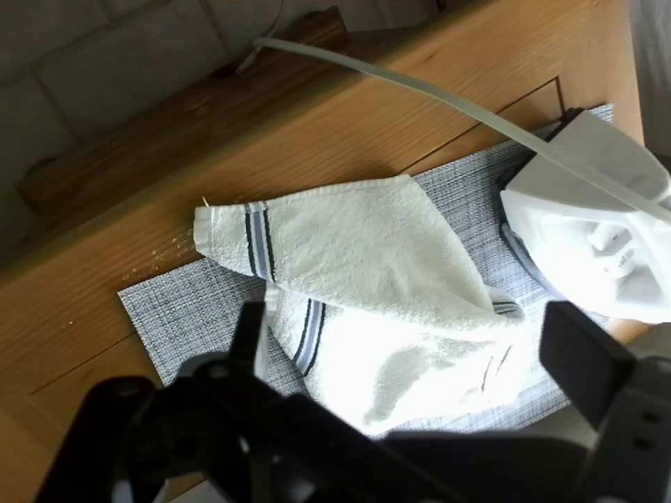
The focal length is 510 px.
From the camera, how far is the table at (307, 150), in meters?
~0.376 meters.
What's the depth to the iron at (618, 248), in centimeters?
~45.0 centimeters.
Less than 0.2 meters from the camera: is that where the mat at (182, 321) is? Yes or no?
No.
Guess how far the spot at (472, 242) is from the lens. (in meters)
~0.464 meters.
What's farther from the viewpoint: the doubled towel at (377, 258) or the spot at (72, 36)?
The spot at (72, 36).
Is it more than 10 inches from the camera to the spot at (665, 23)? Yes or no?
Yes.
